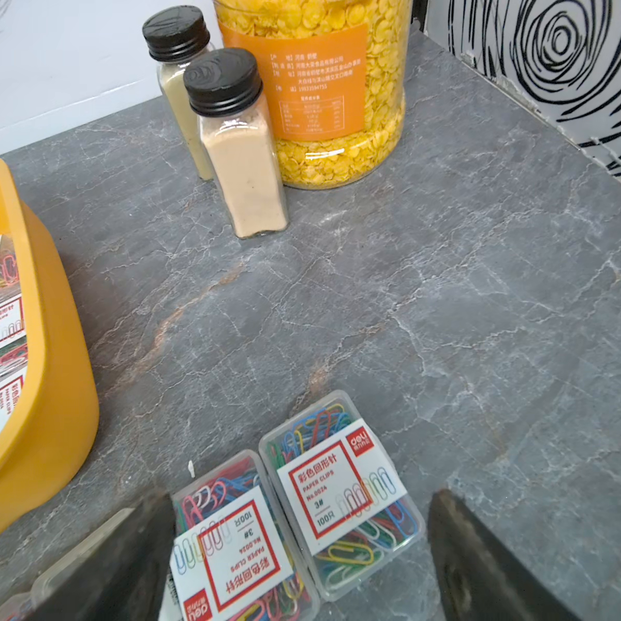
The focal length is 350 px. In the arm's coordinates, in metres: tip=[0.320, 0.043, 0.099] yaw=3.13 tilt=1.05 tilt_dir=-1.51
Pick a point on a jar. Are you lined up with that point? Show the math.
Jar: pixel (329, 50)
Where the gripper would land if lowered straight down: (323, 524)
Gap right in the image ≈ 0.016 m
Gap up in the image ≈ 0.216 m
Image right, in the arm's axes = (cos(yaw), sin(yaw)) = (cos(3.13), sin(3.13)) = (-1.000, 0.012)
Image up, in the arm's axes = (-sin(yaw), cos(yaw)) = (-0.012, -1.000)
Move = gap right × image right + gap up × image up = 0.016 × (-1.000, 0.012) + 0.216 × (-0.012, -1.000) = (-0.019, -0.216) m
Goal = tip + move = (0.320, 0.043) + (-0.019, -0.216) = (0.301, -0.173) m
Distance to move = √((-0.019)² + (-0.216)²) = 0.217 m
Lined up (within 0.02 m)? 0.217 ≥ 0.02, so no
